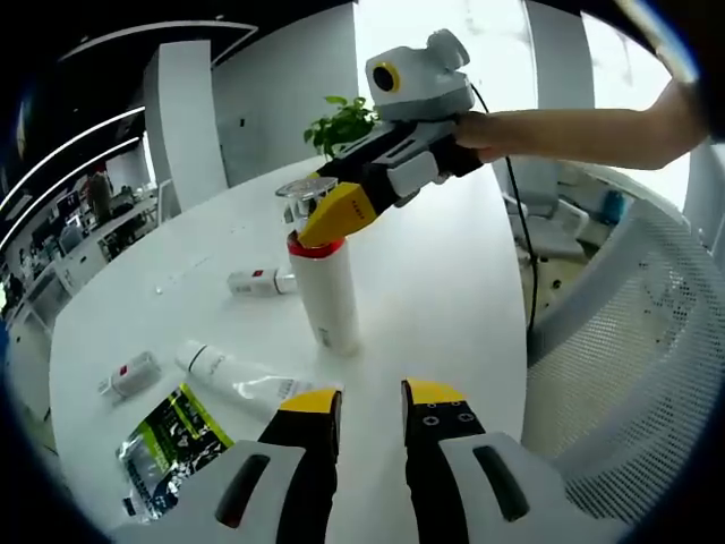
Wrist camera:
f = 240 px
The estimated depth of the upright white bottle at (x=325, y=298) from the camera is 18.9 cm.
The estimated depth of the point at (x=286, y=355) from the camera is 23.7 cm.
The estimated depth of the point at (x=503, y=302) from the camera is 27.7 cm.
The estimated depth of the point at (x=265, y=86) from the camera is 210.4 cm.
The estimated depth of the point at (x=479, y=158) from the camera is 18.5 cm.
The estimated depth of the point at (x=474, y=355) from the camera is 22.0 cm.
